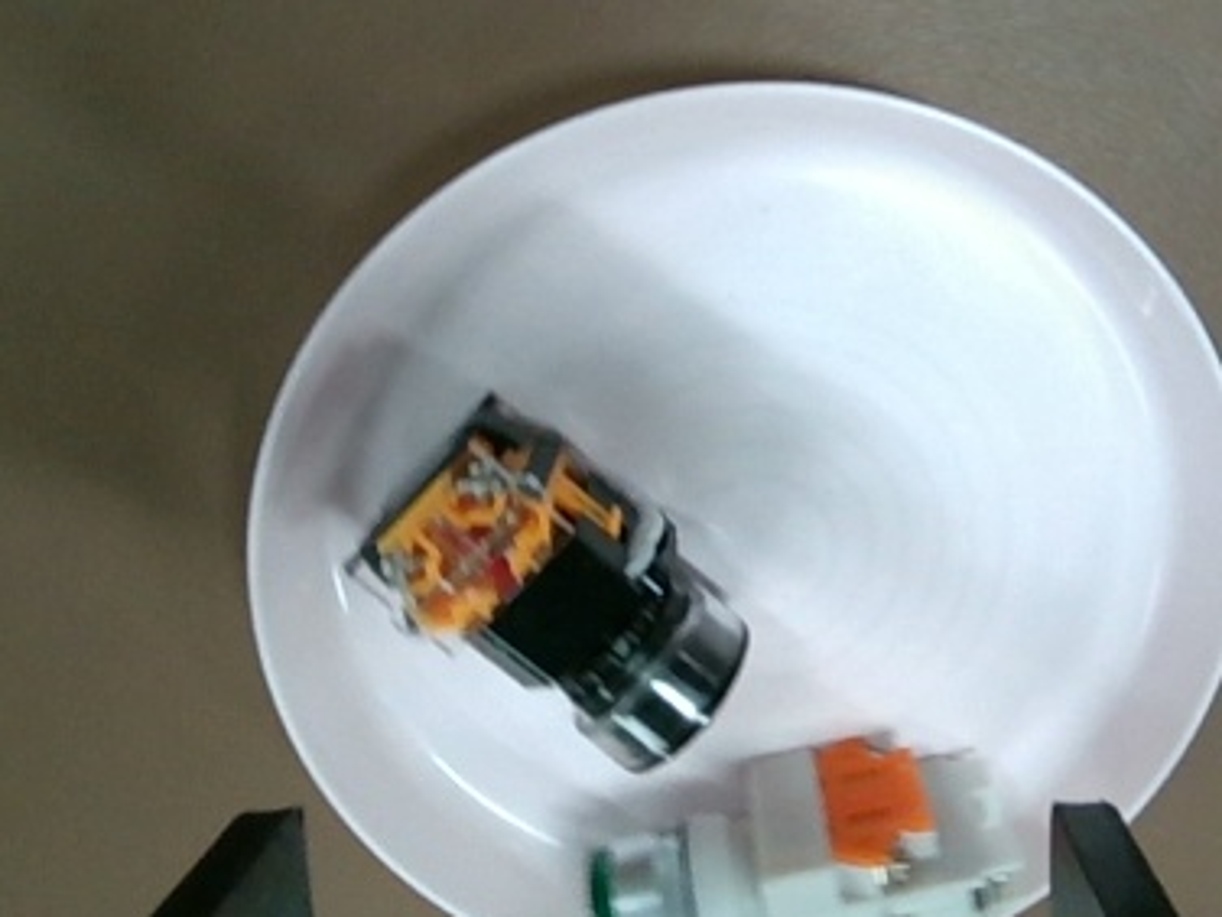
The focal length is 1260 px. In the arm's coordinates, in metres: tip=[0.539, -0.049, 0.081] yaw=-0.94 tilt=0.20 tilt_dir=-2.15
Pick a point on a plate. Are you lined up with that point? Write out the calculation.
Plate: at (924, 411)
Going straight down, the gripper lands at: (671, 607)
Gap right in the image ≈ 0.049 m
Gap up in the image ≈ 0.027 m
Image right, in the arm's axes = (cos(yaw), sin(yaw)) = (cos(-0.94), sin(-0.94)) = (0.590, -0.808)
Image up, in the arm's axes = (-sin(yaw), cos(yaw)) = (0.808, 0.590)
Move = gap right × image right + gap up × image up = 0.049 × (0.590, -0.808) + 0.027 × (0.808, 0.590) = (0.051, -0.024) m
New position = tip + move = (0.539, -0.049) + (0.051, -0.024) = (0.590, -0.073) m
Distance to move = √(0.051² + (-0.024)²) = 0.056 m
Lined up (within 0.02 m)? 0.056 ≥ 0.02, so no
